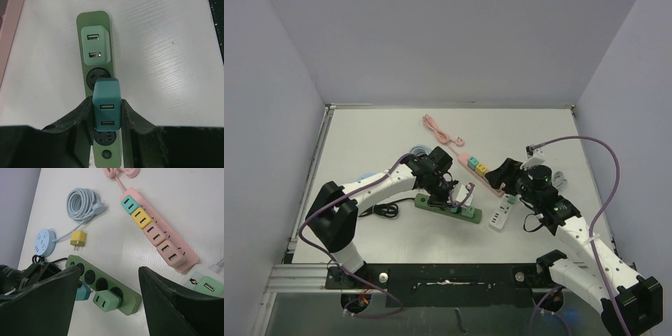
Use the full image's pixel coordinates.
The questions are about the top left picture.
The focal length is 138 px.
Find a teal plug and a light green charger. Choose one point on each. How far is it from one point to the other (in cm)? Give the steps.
Teal plug: pixel (107, 105), depth: about 12.3 cm
Light green charger: pixel (96, 47), depth: about 14.2 cm
Offset across the image: about 5.8 cm
Depth offset = 14.2 - 12.3 = 1.9 cm
Distance = sqrt(offset across the image^2 + depth offset^2) = sqrt(5.8^2 + 1.9^2) = 6.1 cm
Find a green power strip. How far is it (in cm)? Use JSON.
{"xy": [93, 19], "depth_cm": 18.1}
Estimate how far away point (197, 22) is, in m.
0.20
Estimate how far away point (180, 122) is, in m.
0.23
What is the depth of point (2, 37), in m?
0.20
